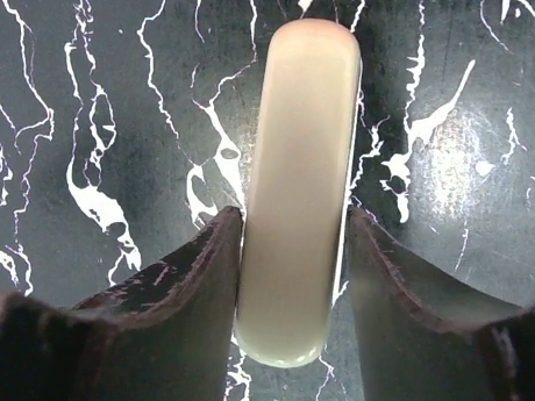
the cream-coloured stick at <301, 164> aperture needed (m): 0.028
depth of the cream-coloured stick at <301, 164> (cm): 13.3
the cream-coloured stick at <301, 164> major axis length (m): 0.102
